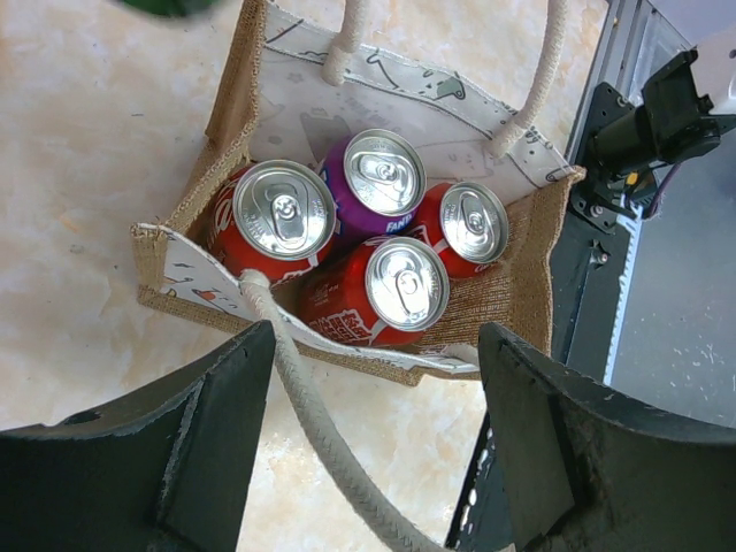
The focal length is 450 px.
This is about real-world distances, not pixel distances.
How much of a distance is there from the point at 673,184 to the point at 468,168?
44.5cm

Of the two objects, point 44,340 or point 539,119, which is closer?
point 44,340

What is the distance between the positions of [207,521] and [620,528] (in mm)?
77

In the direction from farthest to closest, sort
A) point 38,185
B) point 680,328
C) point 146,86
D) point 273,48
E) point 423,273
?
point 680,328, point 146,86, point 38,185, point 423,273, point 273,48

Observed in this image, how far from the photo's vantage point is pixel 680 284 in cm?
54.9

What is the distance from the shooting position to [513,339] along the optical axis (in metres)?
0.124

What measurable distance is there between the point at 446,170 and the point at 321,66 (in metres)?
0.112

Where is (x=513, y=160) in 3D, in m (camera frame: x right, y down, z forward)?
(0.087, -0.072, 0.278)

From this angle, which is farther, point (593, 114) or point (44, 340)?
point (593, 114)

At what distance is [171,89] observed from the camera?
33.3cm

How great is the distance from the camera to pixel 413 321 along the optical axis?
24.8 cm

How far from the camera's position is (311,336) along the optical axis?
20.2 centimetres

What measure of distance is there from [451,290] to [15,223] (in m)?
0.283

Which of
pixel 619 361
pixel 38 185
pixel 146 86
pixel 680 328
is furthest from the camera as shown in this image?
pixel 680 328

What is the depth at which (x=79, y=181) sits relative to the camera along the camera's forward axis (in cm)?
29.4

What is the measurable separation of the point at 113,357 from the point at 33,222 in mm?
98

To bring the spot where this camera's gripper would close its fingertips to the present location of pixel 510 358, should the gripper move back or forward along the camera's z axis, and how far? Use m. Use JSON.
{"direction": "back", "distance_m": 0.036}

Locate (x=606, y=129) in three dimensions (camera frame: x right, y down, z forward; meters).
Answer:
(0.262, -0.166, 0.501)

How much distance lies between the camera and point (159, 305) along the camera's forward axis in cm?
29.9

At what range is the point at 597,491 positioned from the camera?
6.9 centimetres

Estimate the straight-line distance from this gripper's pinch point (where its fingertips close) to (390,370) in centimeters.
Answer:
21.7

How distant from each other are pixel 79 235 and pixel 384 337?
0.209 m

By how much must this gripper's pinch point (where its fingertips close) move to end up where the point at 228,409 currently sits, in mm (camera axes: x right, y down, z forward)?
(-35, 12, -45)

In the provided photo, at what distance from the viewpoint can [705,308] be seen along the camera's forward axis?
560 millimetres

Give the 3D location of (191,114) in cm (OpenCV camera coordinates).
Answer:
(-13.7, -12.2, 33.5)

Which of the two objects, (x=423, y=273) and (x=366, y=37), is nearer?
(x=423, y=273)

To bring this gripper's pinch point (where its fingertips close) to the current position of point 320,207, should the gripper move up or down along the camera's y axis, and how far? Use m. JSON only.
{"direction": "up", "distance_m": 0.056}
